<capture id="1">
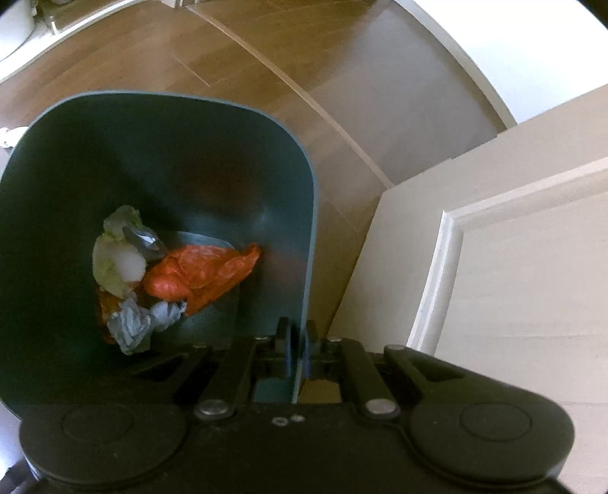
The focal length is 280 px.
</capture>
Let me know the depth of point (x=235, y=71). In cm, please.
48.9

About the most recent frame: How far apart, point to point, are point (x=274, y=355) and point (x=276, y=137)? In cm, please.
12.1

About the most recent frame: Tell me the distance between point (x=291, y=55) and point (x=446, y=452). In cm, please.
75.2

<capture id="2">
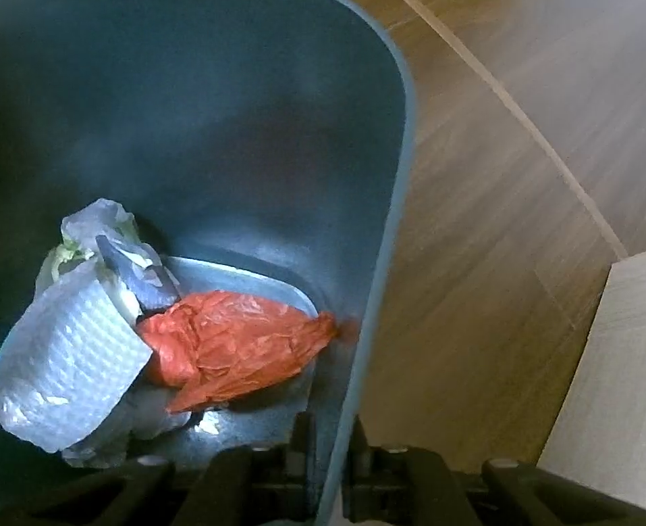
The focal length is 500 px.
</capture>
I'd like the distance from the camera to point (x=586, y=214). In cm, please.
54.7

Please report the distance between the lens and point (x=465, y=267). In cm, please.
46.9

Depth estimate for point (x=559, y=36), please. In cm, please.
67.9

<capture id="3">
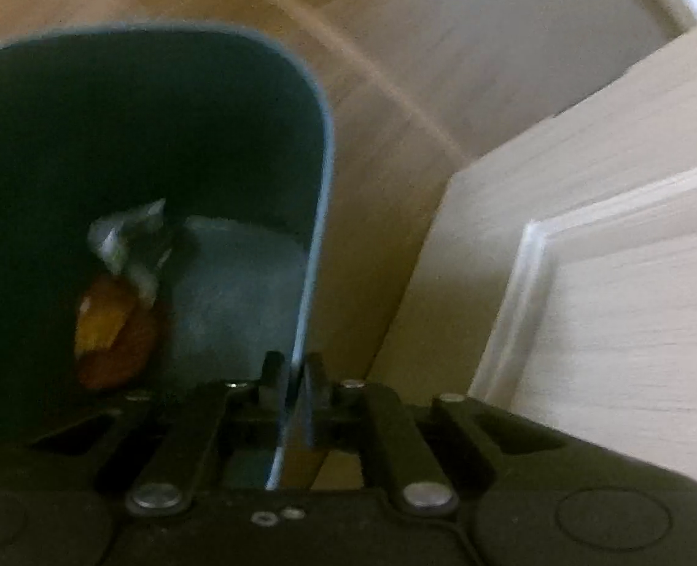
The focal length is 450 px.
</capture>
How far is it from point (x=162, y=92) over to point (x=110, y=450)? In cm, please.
15.0

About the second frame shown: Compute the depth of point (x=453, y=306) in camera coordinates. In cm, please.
45.0

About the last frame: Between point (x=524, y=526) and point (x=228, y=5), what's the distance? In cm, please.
65.2

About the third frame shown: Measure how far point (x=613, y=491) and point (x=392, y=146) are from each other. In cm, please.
56.0

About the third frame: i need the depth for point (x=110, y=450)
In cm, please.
6.0

